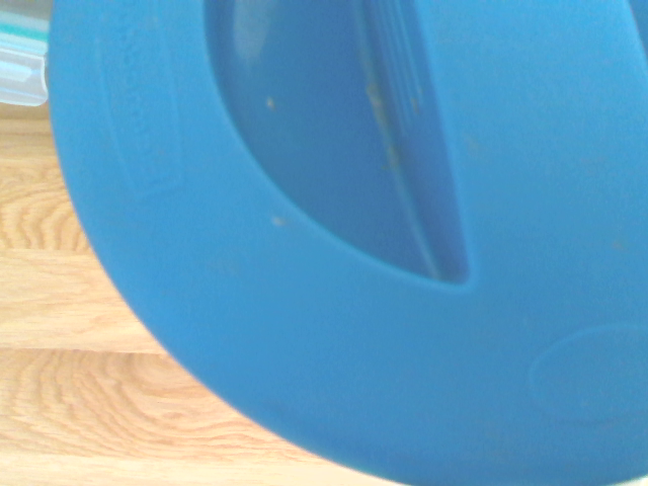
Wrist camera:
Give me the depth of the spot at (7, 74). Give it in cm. 28.4 cm
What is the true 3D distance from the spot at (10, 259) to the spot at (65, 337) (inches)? 2.0 in
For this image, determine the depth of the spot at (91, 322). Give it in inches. 12.5 in
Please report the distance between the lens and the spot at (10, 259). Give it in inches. 12.7 in
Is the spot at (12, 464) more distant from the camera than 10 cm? yes
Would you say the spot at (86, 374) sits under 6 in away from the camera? no
